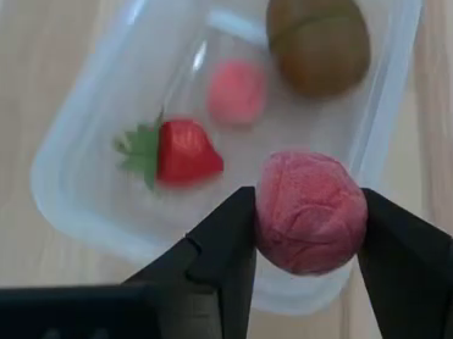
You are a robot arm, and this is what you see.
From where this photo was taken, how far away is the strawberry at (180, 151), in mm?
174 millimetres
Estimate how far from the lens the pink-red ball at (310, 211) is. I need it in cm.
8.2 centimetres
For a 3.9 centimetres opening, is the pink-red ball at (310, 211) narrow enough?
Yes
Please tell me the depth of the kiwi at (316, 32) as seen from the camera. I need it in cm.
18.6 centimetres
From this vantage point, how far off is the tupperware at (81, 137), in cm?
19.6 centimetres
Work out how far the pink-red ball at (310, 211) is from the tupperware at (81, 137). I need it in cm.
15.5 centimetres
